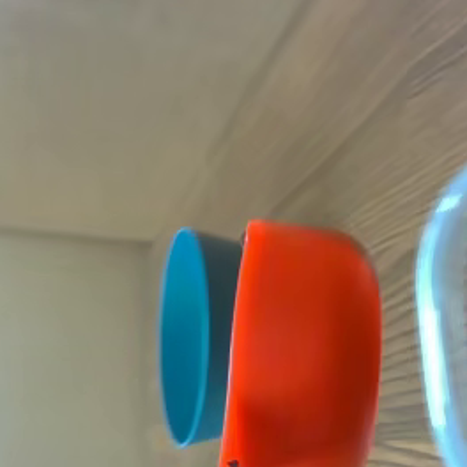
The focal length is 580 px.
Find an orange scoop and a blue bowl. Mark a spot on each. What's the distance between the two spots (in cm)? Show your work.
Orange scoop: pixel (305, 345), depth ≈ 11.5 cm
Blue bowl: pixel (204, 257), depth ≈ 38.1 cm
Gap in the image plane ≈ 5.0 cm
Depth gap = 38.1 - 11.5 = 26.6 cm
Distance = √(gap in the image plane² + depth gap²) = √(5.0² + 26.6²) = 27.1 cm
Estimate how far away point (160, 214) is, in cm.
103.3
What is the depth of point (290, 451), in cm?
11.3
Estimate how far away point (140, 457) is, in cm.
119.2
